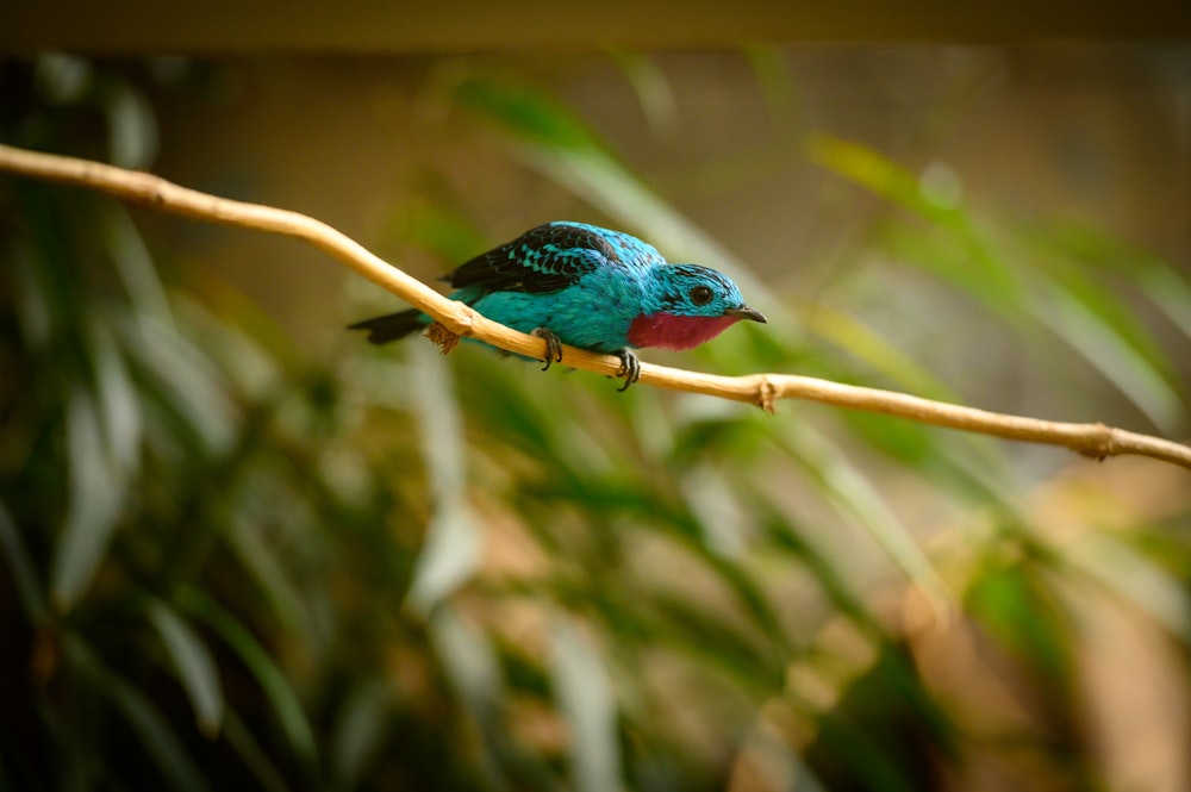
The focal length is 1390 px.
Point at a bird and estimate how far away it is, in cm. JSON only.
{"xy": [588, 295], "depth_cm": 56.3}
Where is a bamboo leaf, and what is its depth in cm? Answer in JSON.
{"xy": [86, 503], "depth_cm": 84.7}
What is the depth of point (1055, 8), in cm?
63.2
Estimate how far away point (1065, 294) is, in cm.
88.5
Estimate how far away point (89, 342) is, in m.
0.925
